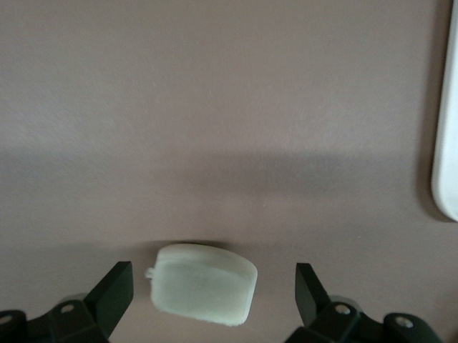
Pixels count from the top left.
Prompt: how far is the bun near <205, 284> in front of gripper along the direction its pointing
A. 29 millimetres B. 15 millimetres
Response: B. 15 millimetres

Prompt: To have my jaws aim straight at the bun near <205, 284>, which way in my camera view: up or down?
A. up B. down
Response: B. down

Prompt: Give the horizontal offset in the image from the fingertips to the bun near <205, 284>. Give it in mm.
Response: 6 millimetres to the left

